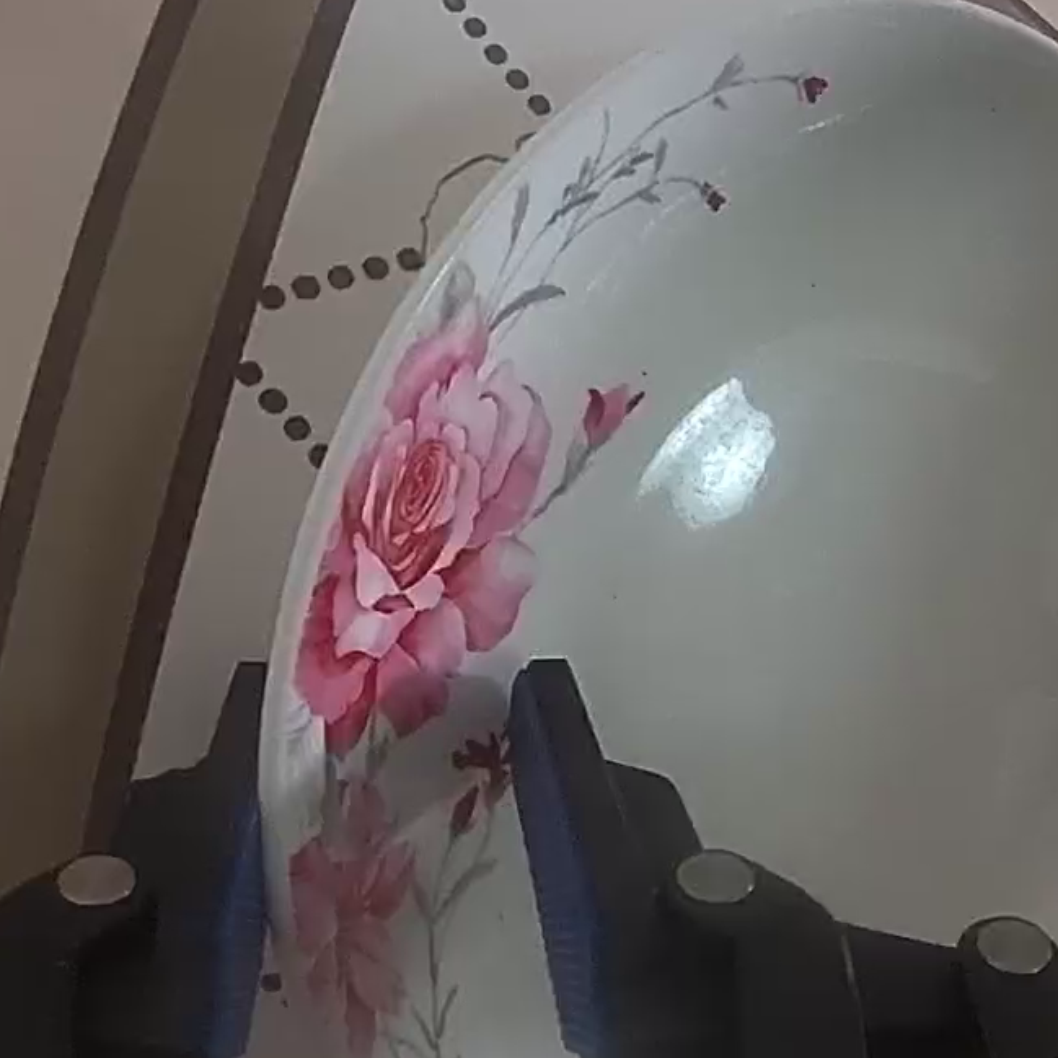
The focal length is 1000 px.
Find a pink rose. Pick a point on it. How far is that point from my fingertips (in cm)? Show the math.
Where the fingertips would meet: at (393, 688), depth ≈ 13.1 cm
Pink rose: at (429, 573), depth ≈ 11.7 cm
Forward = object depth - fingertip depth = 11.7 - 13.1 = -1.4 cm
Right of the fingertips ≈ 0.4 cm
Down from the fingertips ≈ -1.8 cm
Total distance = √(forward² + right² + down²) = √((-1.4)² + 0.4² + (-1.8)²) = 2.3 cm
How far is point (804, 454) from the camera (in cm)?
14.5
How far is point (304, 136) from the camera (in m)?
0.132
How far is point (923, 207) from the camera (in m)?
0.141
